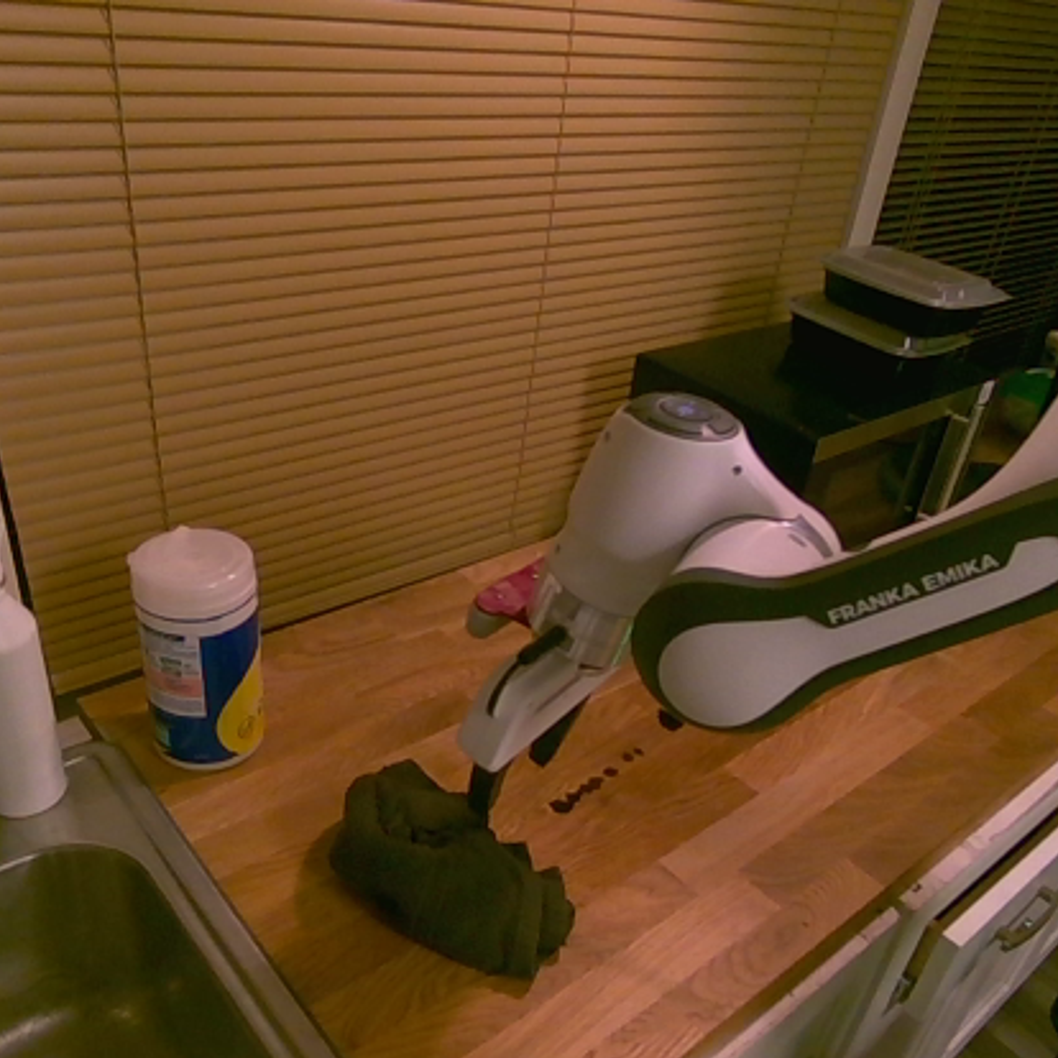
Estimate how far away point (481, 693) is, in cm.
67.9
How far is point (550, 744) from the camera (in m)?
0.848
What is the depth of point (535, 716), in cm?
69.5
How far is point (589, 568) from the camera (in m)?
0.659
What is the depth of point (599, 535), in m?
0.641
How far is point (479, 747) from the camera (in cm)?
69.3
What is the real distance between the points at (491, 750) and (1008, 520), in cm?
34.3
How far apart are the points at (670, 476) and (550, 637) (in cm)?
13.8
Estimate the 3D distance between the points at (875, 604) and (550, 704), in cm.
25.5
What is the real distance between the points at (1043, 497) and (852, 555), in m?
0.090
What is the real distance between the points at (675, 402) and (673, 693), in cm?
18.8
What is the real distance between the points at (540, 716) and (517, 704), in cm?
4.4
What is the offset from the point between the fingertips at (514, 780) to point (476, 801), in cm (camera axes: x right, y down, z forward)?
-3.1, 1.0, -3.6
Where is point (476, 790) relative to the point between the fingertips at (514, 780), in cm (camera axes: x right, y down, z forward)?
-3.1, 0.1, -4.4
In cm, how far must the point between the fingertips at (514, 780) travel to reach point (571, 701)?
11.8
